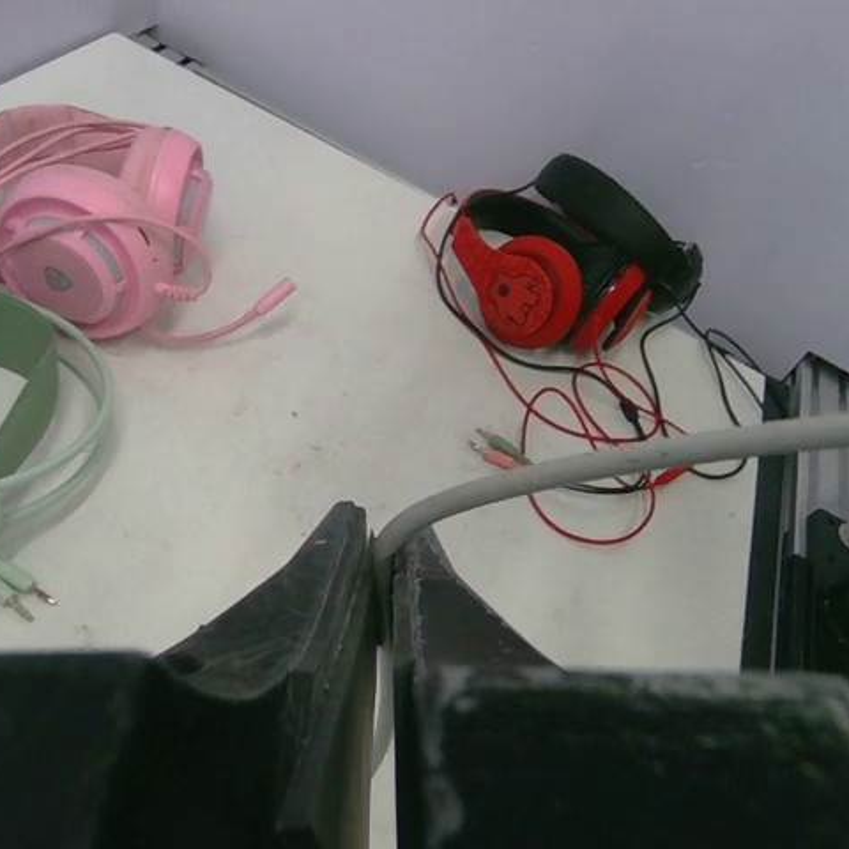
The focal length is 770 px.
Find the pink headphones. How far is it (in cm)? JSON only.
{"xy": [84, 202], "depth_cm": 42.6}
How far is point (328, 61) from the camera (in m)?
0.743
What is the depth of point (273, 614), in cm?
9.0
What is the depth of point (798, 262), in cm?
70.2
